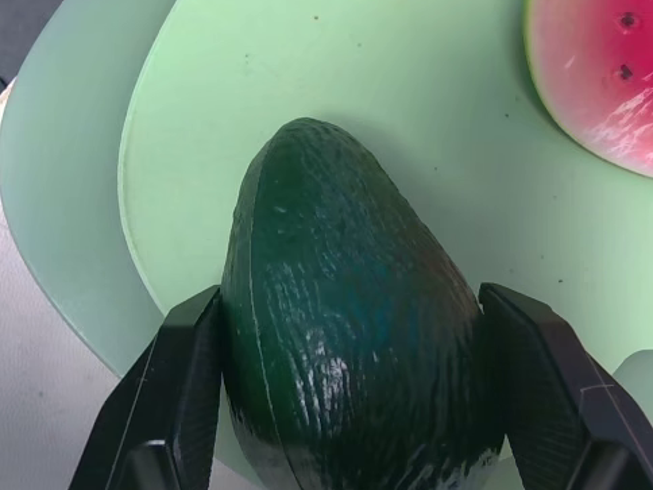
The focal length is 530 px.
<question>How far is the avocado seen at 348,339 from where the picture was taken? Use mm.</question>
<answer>97 millimeters.</answer>
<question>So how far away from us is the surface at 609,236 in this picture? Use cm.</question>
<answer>Looks like 16.2 centimeters.</answer>
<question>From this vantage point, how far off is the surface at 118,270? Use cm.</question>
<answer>Maybe 13.3 centimeters.</answer>
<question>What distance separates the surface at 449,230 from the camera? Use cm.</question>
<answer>About 15.2 centimeters.</answer>
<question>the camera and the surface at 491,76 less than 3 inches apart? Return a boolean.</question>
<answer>false</answer>
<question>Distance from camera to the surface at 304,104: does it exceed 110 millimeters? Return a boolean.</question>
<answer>true</answer>
